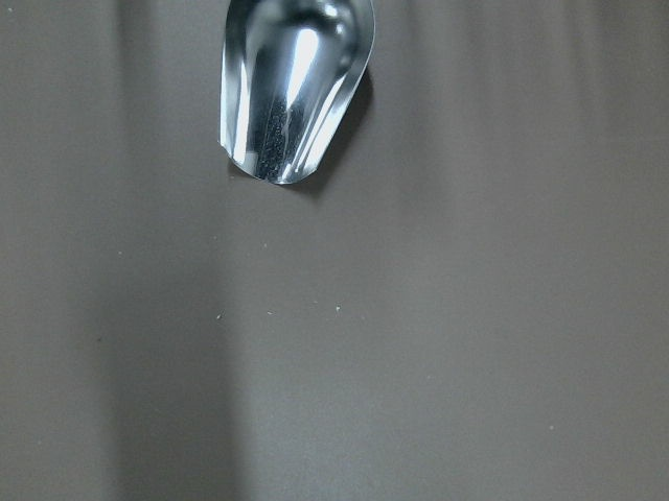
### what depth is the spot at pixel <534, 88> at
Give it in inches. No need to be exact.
~14 in

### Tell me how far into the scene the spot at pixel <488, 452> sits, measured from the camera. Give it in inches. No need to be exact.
~14 in

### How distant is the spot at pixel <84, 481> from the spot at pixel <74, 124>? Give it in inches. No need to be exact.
~10 in

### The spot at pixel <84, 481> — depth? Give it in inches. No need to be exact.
~13 in

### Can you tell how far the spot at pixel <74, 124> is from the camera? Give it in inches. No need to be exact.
~13 in

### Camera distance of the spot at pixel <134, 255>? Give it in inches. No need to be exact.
~13 in

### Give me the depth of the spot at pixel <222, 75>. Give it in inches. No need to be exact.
~13 in

